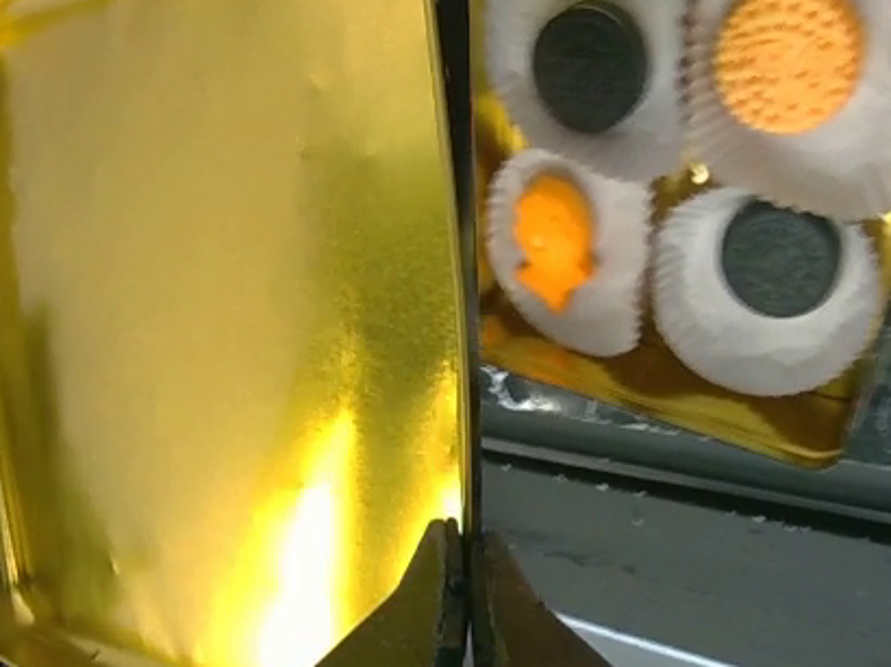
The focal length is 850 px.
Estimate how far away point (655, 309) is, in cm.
35.9
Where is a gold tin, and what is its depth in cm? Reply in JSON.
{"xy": [177, 142], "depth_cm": 18.2}
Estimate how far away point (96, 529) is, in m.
0.220
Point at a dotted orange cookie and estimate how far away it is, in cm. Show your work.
Pixel: (789, 51)
Endpoints: (713, 58), (861, 58)
Size in pixels = 861 - 713 = 148 px
True size ≈ 4.6 cm
Distance = focal length · true size / size in pixels = 850 · 4.6 / 148 = 26.4 cm
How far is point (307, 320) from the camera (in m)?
0.172
